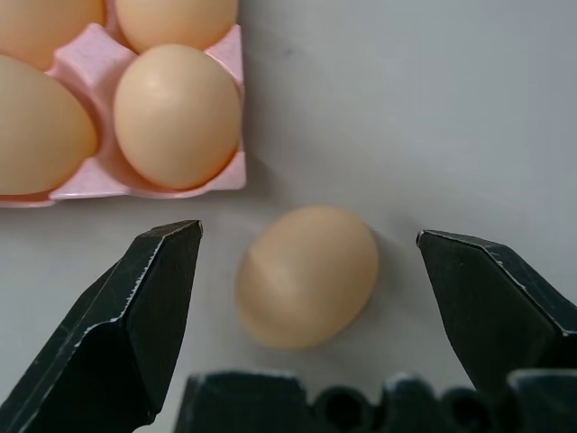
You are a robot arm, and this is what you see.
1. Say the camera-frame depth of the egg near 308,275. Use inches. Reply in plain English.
The depth of the egg near 308,275 is 4 in.
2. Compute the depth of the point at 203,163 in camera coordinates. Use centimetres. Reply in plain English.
Looking through the camera, the point at 203,163 is about 11 cm away.
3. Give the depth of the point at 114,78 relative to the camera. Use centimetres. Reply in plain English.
The distance between the lens and the point at 114,78 is 12 cm.
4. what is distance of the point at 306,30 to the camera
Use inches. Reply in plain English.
The z-distance from the camera to the point at 306,30 is 6 in.
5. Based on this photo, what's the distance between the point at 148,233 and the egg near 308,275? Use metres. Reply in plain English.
A straight line from the point at 148,233 to the egg near 308,275 would be 0.04 m long.
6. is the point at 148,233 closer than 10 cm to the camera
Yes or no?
yes
